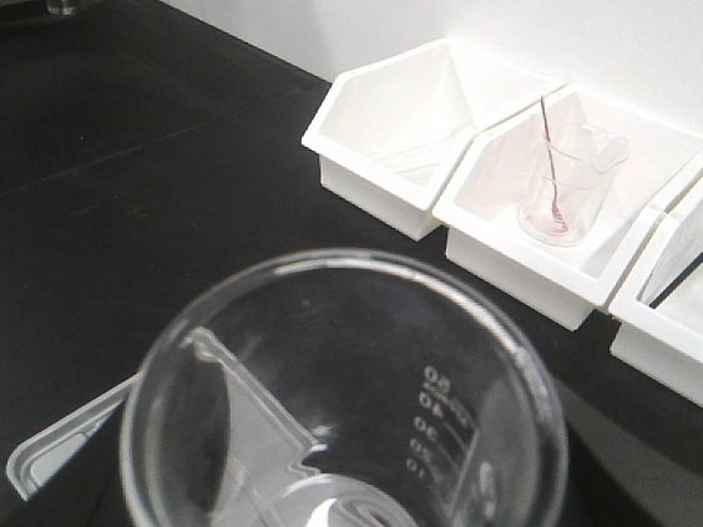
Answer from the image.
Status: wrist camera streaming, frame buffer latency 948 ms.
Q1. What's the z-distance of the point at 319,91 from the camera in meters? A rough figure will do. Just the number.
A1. 0.87

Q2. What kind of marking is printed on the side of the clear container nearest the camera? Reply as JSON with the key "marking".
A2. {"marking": "a scale of numbers"}

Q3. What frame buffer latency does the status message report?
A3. The reported frame buffer latency is 948 ms.

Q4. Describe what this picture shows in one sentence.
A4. A clear measuring cup is seen up close above a black surface, with white open bins along the right side, one of which holds another clear cup with a thin red stick in it.

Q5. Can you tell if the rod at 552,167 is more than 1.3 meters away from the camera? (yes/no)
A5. no

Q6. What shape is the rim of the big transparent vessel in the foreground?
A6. Round

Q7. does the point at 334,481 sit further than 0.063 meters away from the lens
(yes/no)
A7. yes

